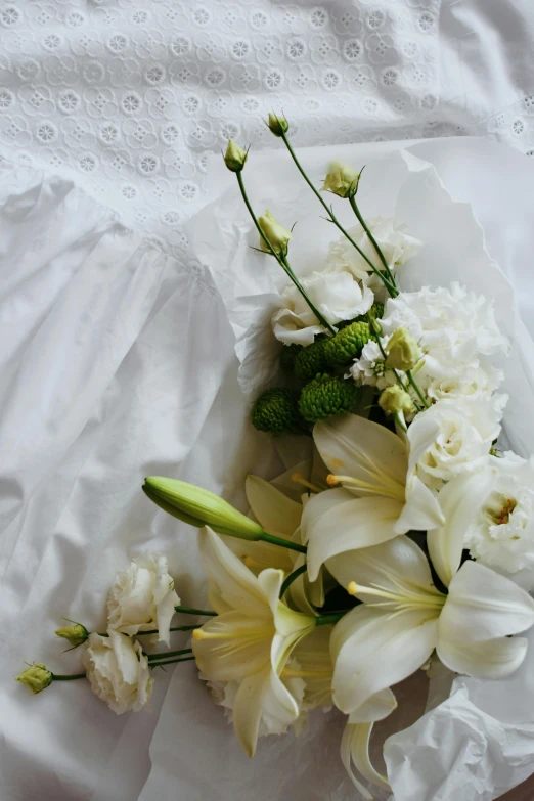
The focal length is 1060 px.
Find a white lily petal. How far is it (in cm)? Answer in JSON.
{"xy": [457, 520], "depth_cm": 59.1}
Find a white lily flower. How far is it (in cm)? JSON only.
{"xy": [248, 639], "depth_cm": 62.2}
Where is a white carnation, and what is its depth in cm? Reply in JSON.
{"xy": [449, 337], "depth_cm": 62.7}
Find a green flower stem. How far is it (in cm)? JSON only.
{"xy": [335, 218], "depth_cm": 70.1}
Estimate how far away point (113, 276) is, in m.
0.768
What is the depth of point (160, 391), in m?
0.751
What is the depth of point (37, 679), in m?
0.682
